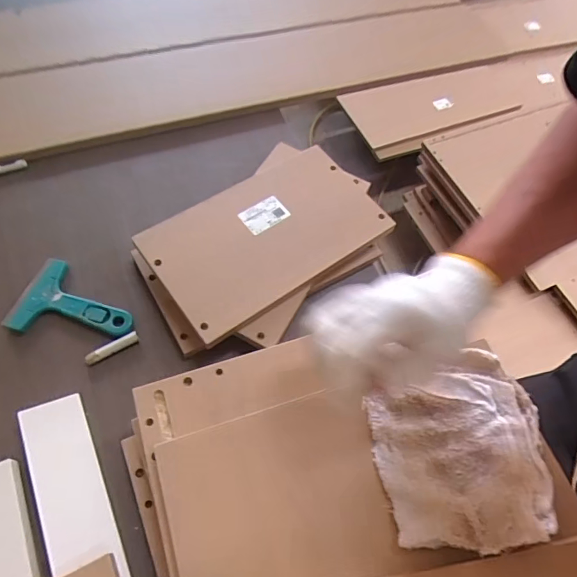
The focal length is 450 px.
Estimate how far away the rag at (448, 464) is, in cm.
39.0
